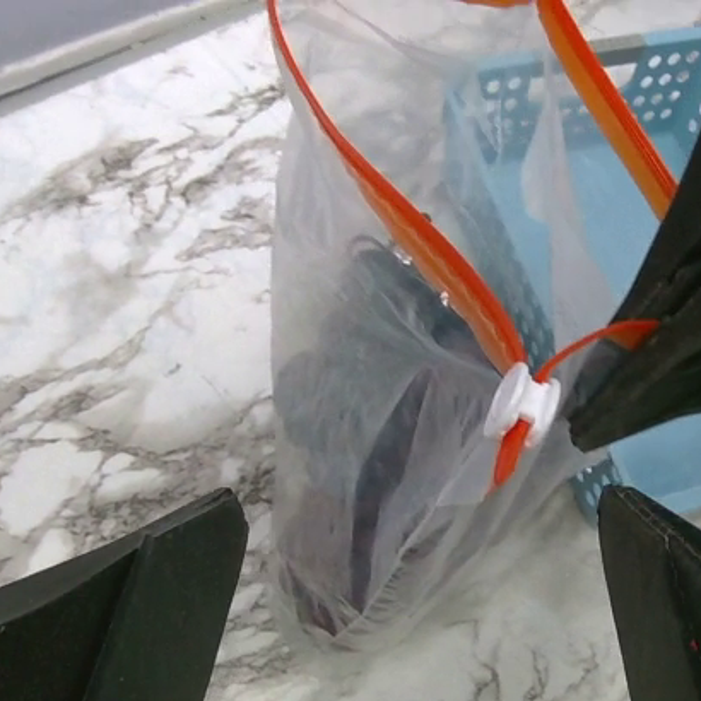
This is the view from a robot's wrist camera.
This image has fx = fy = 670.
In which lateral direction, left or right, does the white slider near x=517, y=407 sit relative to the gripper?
right
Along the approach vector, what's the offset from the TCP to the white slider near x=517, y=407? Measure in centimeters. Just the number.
1.6
